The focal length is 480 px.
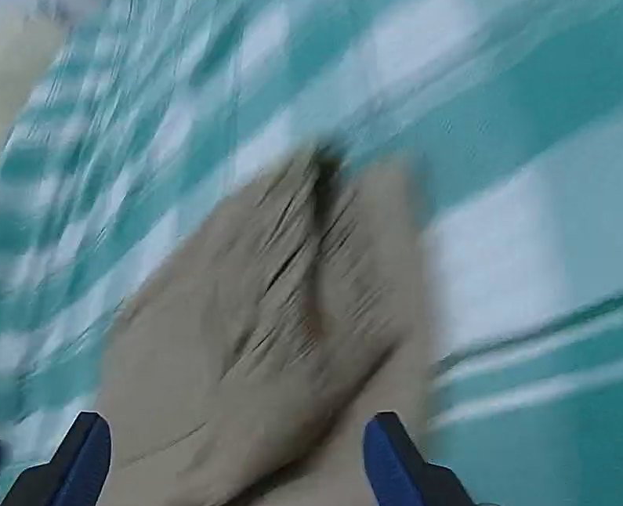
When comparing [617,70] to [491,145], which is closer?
[617,70]

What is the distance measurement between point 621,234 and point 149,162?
581mm

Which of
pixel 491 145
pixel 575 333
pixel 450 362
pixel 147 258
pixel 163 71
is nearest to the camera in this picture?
pixel 575 333

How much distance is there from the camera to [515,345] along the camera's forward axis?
168 millimetres

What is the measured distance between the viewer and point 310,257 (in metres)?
0.264

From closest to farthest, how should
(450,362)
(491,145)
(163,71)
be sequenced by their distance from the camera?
(450,362) → (491,145) → (163,71)

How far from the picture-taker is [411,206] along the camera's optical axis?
0.753 ft

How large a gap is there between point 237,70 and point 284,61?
9.5cm

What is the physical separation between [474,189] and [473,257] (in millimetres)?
33

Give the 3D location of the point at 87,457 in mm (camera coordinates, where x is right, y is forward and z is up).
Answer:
(-47, 88, -43)

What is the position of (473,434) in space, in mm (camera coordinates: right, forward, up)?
(63, 165, -65)

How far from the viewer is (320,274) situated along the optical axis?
26.1cm

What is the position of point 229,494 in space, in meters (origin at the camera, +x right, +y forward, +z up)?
(-0.038, 0.216, -0.119)

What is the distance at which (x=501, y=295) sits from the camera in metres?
0.183

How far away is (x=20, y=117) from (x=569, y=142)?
123.9 centimetres

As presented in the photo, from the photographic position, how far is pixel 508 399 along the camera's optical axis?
0.528 feet

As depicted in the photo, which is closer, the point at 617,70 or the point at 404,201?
the point at 617,70

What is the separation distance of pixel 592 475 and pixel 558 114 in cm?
14.5

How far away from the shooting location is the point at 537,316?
16.7 centimetres

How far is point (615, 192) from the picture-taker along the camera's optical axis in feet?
0.512

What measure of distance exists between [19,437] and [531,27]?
2.895 ft

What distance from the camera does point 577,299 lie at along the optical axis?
156 mm

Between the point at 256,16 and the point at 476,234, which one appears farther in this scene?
the point at 256,16
